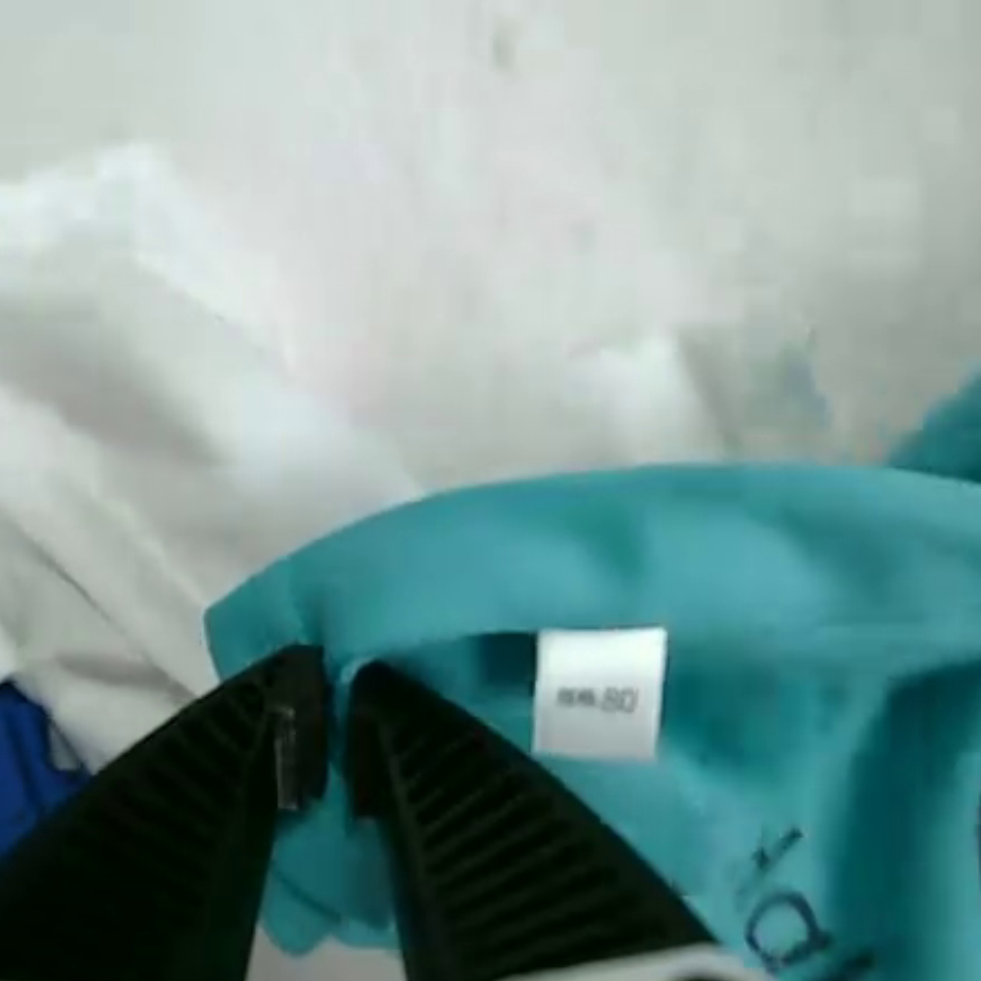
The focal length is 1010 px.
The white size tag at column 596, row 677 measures 16 mm across.
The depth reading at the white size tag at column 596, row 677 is 131 mm.
